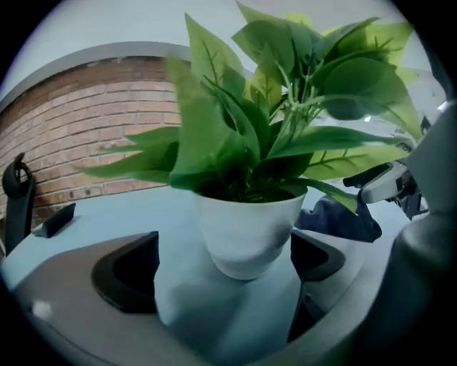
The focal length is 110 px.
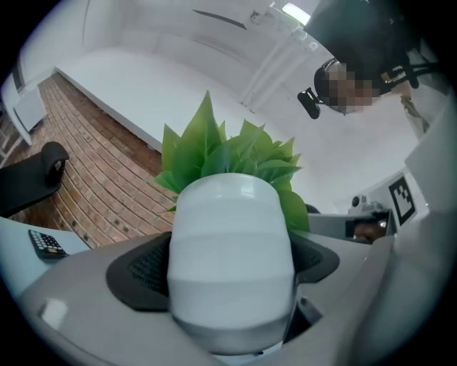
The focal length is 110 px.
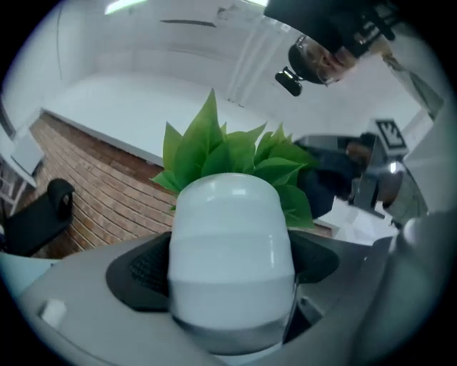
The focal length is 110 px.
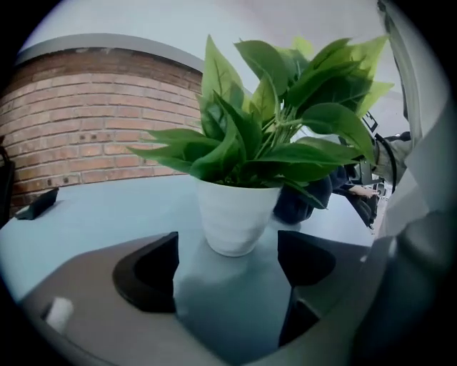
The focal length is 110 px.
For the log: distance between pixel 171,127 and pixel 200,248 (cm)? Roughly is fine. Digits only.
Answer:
61
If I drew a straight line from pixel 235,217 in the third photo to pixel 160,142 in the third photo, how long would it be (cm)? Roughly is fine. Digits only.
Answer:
73
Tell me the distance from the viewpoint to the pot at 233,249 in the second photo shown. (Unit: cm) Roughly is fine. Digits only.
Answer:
5
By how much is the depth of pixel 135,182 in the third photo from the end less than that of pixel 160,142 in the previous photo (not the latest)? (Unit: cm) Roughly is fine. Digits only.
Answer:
10
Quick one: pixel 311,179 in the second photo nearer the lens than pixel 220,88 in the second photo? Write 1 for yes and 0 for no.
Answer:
0
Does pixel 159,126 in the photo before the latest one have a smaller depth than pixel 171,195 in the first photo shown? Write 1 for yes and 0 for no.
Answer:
0
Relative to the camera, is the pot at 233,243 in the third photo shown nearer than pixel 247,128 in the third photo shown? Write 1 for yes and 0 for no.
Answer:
1
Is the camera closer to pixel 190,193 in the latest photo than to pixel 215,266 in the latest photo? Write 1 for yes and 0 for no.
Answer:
0
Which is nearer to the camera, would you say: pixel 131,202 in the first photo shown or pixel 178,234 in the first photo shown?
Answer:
pixel 178,234 in the first photo shown
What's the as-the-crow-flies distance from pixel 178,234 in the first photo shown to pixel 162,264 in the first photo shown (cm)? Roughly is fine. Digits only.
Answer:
6
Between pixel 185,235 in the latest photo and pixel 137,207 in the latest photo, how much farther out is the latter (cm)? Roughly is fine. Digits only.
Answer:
5
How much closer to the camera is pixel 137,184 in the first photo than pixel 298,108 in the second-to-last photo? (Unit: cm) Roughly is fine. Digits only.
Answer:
100
